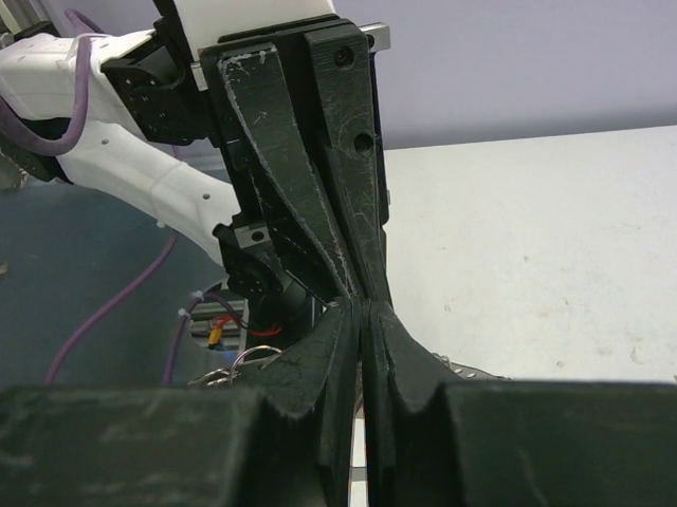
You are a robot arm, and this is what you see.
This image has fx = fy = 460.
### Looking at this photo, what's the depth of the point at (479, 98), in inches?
25

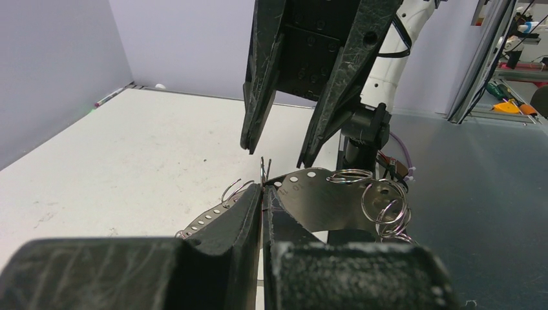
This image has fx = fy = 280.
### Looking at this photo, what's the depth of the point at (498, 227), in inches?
19

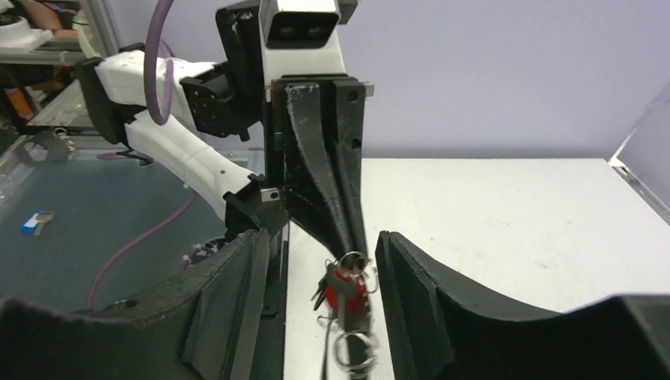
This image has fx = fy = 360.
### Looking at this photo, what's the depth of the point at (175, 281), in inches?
4

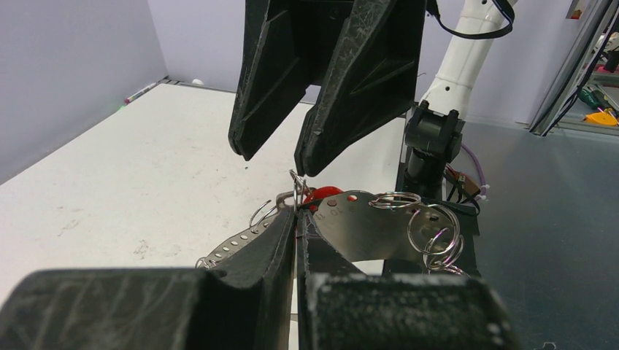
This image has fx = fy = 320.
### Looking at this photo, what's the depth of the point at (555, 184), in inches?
23

